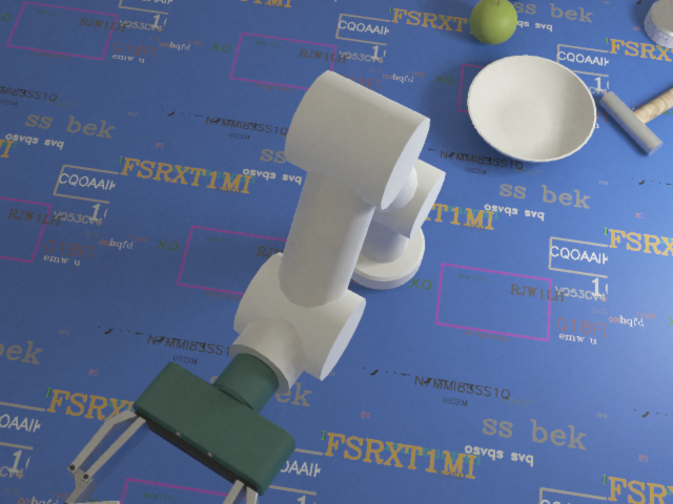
**Work out how far the bowl seen at x=531, y=108 is from the camera's viewpoint.**
1.27m

**Give the depth of the hammer seen at x=638, y=118 relative to the camera.**
1.25m

**What's the depth to pixel x=136, y=197?**
1.18m

**Estimate depth: pixel x=424, y=166.**
0.98m

**I'm wondering how far the hammer seen at x=638, y=118 is from the bowl seen at x=531, y=108.**
0.16m

**Report the depth value at pixel x=559, y=99.**
1.27m

**please estimate depth for pixel x=510, y=21**
1.28m

**Pixel x=559, y=99 and pixel x=424, y=333: distance?**
0.44m

